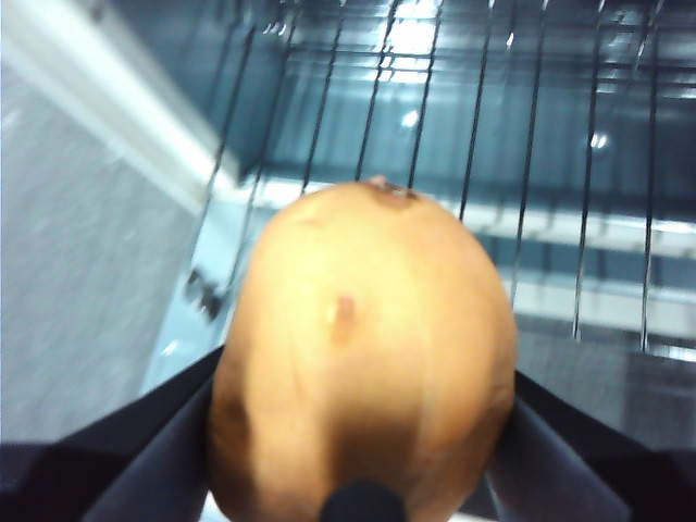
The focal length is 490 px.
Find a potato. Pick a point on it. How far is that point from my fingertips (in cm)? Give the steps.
Where the fingertips would meet: at (356, 353), depth ~ 13.4 cm
Potato: at (363, 352), depth ~ 7.6 cm
Forward = object depth - fingertip depth = 7.6 - 13.4 = -5.8 cm
Right of the fingertips ~ 0.1 cm
Down from the fingertips ~ -1.1 cm
Distance = sqrt(forward**2 + right**2 + down**2) = sqrt((-5.8)**2 + 0.1**2 + (-1.1)**2) = 5.9 cm
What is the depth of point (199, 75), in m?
0.207
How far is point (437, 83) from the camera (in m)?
0.282
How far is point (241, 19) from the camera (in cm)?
24.1
